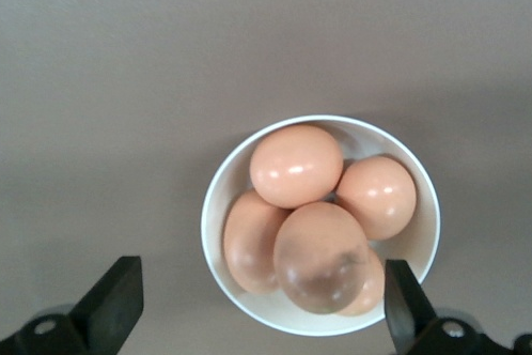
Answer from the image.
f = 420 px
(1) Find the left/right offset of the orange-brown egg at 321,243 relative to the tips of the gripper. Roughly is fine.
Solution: right: 2 cm
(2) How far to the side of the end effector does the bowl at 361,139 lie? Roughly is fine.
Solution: right: 5 cm
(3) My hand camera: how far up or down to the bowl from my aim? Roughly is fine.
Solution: up: 4 cm
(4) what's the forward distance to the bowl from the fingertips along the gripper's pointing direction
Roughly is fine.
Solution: around 7 cm
